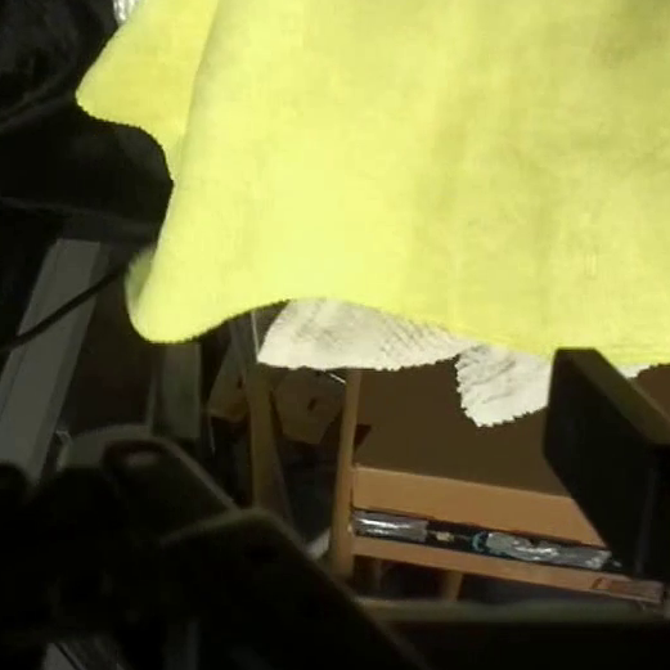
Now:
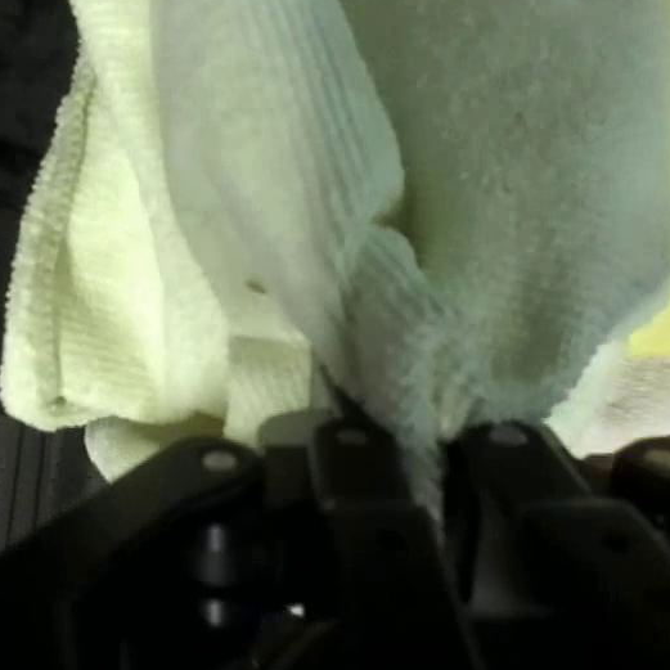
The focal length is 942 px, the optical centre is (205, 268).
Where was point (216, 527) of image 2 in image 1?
on the gripper
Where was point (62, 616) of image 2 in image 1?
on the gripper
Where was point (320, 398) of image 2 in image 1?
moved
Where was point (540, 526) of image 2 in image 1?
on the gripper
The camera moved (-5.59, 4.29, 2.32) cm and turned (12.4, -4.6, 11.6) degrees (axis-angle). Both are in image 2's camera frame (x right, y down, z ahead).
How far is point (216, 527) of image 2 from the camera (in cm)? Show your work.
Same point in image 1: it moves with the camera, so can't triangulate
Depth by eye ≈ 11.5 cm
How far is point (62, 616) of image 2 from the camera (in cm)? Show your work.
Same point in image 1: it moves with the camera, so can't triangulate
Depth by eye ≈ 9.2 cm
